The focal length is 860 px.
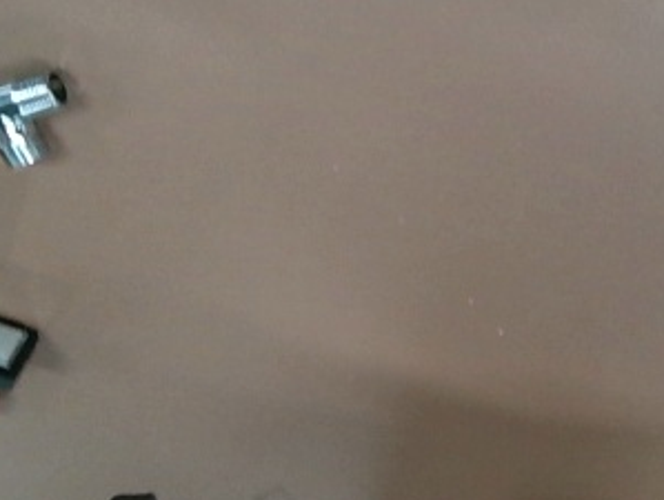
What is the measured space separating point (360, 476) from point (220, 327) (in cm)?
12.8

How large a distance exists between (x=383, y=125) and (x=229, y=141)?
2.85 inches

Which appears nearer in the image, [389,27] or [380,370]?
[389,27]

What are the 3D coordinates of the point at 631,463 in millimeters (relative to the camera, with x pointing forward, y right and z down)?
(498, 179, 128)

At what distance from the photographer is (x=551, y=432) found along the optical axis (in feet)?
1.605

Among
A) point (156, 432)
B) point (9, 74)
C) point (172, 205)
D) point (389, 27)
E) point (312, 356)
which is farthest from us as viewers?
point (156, 432)

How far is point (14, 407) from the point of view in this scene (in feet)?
1.660

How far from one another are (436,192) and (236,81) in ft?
0.353

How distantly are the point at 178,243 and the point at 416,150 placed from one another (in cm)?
12.8

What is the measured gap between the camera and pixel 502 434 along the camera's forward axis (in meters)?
0.492

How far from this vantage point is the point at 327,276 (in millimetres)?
449

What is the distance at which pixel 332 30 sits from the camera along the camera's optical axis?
0.385 m

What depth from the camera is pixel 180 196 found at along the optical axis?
432 mm

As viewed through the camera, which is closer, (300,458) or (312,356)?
(312,356)

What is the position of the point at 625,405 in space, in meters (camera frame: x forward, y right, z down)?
(0.477, 0.167, 0.089)

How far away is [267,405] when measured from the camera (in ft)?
1.617

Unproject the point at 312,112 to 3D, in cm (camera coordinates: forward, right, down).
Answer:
(40.6, -0.8, -6.4)

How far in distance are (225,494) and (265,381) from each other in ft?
0.291

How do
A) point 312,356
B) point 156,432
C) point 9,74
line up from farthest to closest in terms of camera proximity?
point 156,432 → point 312,356 → point 9,74

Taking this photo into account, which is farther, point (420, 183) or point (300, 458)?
point (300, 458)

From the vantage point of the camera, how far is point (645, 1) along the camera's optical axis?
36.5 centimetres

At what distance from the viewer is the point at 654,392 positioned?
1.545 feet

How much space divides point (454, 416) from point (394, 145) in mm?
169
